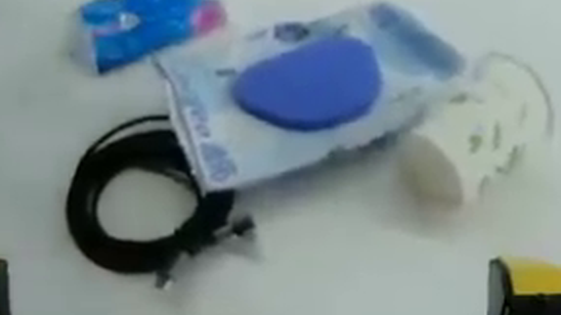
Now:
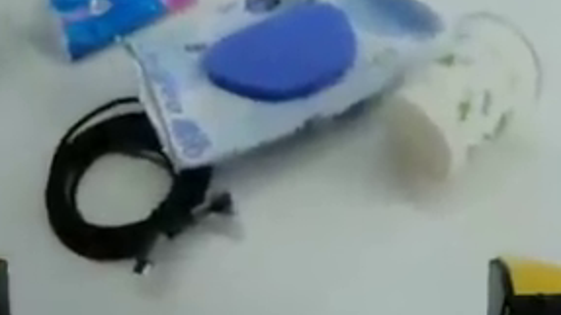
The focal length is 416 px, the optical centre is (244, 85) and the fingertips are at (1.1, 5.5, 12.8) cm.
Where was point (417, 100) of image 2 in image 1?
[432, 134]
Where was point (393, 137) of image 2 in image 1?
[412, 170]
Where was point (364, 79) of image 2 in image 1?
[388, 114]
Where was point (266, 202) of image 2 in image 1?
[288, 227]
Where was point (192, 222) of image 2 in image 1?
[213, 242]
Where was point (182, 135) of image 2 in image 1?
[210, 159]
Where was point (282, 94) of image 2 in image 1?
[308, 125]
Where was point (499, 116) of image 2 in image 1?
[510, 150]
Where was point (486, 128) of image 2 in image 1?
[497, 161]
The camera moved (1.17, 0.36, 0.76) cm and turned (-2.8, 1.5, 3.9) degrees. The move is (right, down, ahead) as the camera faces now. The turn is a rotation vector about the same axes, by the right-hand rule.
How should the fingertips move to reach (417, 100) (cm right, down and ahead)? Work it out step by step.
Same point in image 1: (432, 134)
Lens distortion: too large to triangulate
Depth ~ 19.3 cm
Right of the camera ~ 8.6 cm
Down from the camera ~ 0.8 cm
Offset = (right, down, depth) - fingertips = (8.6, 0.8, 19.3) - (1.1, 5.5, 12.8) = (7.5, -4.7, 6.5) cm
Would closing now pinch that exact spot? no
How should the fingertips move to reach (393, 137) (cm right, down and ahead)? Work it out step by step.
Same point in image 1: (412, 170)
Lens distortion: too large to triangulate
Depth ~ 22.9 cm
Right of the camera ~ 8.7 cm
Down from the camera ~ 3.1 cm
Offset = (right, down, depth) - fingertips = (8.7, 3.1, 22.9) - (1.1, 5.5, 12.8) = (7.6, -2.4, 10.1) cm
Would closing now pinch that exact spot? no
